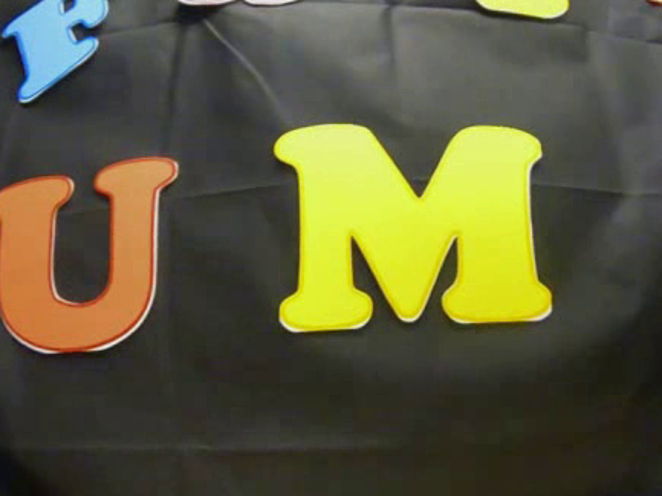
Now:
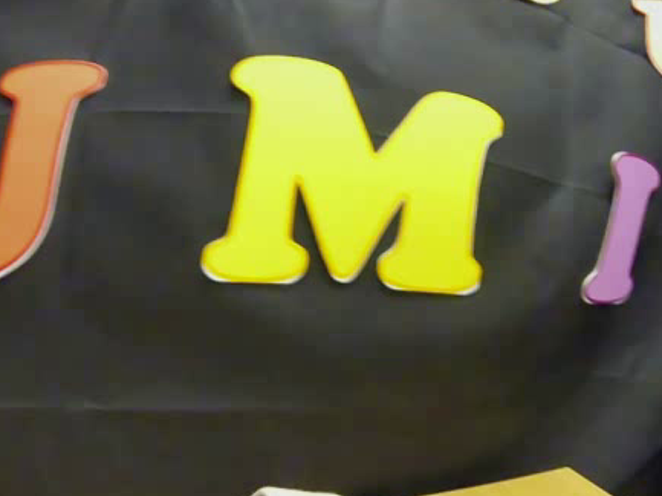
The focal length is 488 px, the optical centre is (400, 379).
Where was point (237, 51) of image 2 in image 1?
[275, 128]
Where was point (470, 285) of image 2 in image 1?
[542, 310]
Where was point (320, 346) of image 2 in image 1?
[403, 383]
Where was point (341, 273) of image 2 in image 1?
[407, 313]
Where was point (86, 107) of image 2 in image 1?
[167, 196]
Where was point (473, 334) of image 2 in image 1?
[556, 359]
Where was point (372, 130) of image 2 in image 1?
[411, 177]
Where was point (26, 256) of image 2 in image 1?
[140, 322]
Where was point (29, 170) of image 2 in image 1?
[126, 254]
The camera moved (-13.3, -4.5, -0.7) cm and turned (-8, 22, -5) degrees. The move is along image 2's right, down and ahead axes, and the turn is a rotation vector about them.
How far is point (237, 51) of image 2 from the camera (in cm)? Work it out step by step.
Same point in image 1: (275, 128)
Lens distortion: too large to triangulate
Estimated depth ≈ 41.5 cm
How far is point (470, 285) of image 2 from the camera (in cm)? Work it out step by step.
Same point in image 1: (542, 310)
Lens distortion: too large to triangulate
Estimated depth ≈ 65.8 cm
